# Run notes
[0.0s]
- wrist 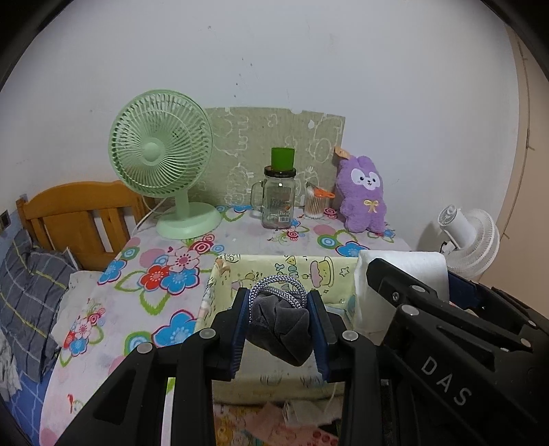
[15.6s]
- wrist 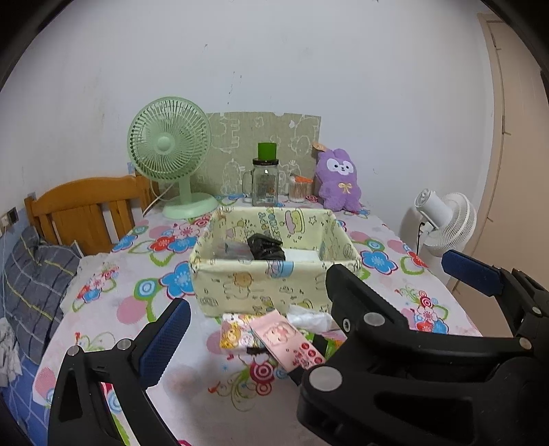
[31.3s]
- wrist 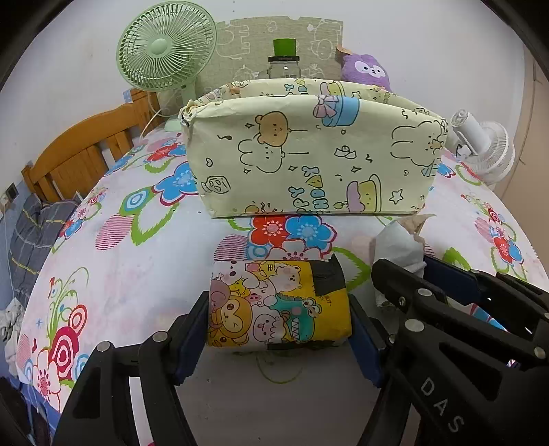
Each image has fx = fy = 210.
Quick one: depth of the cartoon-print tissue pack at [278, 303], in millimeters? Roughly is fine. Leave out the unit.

98

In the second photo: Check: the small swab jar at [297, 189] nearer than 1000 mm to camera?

Yes.

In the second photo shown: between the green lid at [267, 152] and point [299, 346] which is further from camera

green lid at [267, 152]

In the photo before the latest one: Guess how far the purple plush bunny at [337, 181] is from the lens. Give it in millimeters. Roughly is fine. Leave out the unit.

582

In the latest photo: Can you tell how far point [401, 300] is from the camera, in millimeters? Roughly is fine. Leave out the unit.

81

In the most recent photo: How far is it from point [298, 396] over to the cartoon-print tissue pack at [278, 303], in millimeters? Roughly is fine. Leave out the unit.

52

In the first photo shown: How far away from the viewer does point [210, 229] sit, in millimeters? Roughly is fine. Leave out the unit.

473

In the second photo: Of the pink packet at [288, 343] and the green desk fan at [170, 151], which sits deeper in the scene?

green desk fan

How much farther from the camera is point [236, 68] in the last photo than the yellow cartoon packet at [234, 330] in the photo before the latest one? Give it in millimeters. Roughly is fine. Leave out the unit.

216

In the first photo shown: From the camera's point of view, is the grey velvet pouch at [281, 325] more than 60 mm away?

Yes.

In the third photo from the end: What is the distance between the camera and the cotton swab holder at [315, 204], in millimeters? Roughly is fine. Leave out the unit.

535

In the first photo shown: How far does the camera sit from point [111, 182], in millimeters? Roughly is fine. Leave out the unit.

484

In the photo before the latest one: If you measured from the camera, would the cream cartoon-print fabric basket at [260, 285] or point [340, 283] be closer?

point [340, 283]

